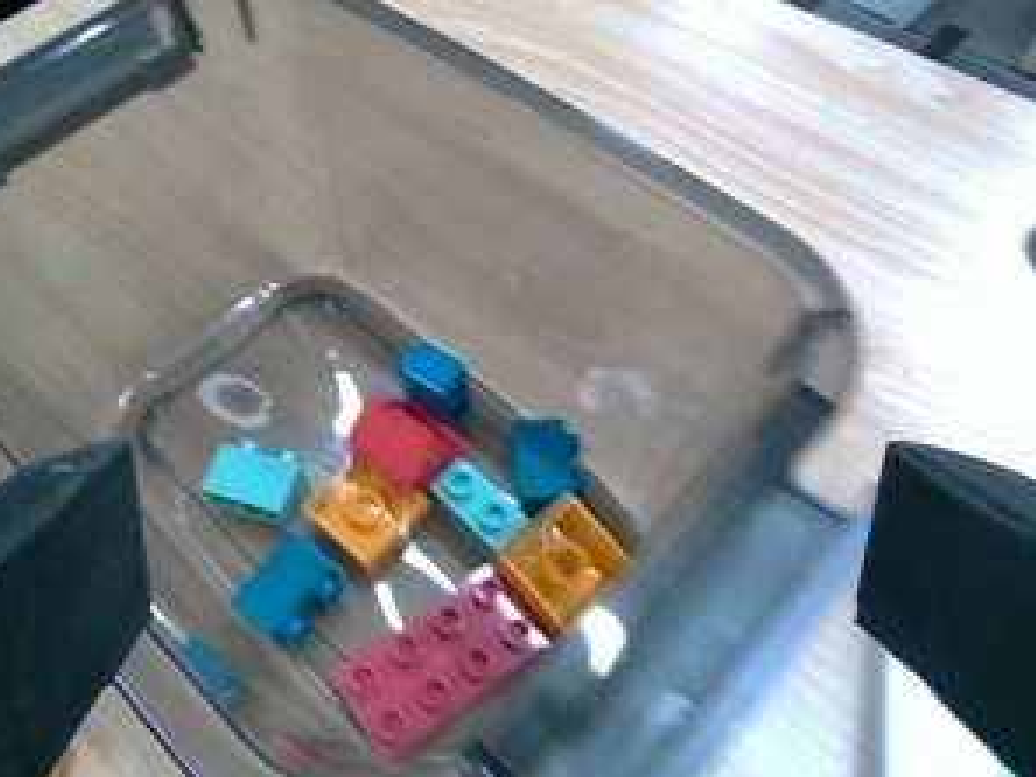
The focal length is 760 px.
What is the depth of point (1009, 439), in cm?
28.1
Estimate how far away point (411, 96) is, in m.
0.229
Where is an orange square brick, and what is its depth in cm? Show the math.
Location: (561, 565)
Edge pixels: (521, 601), (598, 525)
Size in pixels = √((598 − 521)² + (601 − 525)²) = 108 px
Actual size ≈ 3.5 cm
Depth = focal length × actual size ÷ size in pixels = 760 × 3.5 ÷ 108 = 24.6 cm
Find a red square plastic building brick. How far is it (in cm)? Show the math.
Location: (421, 673)
Edge pixels: (360, 719), (518, 610)
Size in pixels = √((518 − 360)² + (719 − 610)²) = 192 px
Actual size ≈ 6.0 cm
Depth = focal length × actual size ÷ size in pixels = 760 × 6.0 ÷ 192 = 23.8 cm
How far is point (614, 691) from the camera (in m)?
0.141
